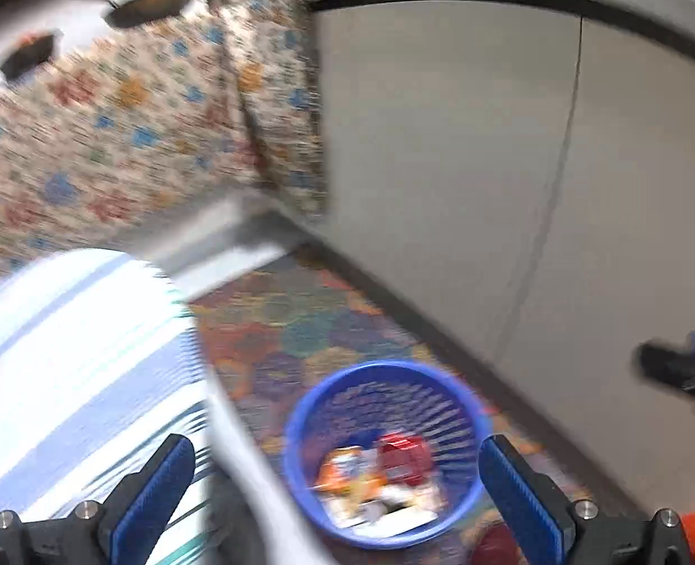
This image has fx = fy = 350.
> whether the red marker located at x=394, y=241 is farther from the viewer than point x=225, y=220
not visible
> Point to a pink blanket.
no pink blanket visible
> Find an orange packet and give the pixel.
x=341, y=464
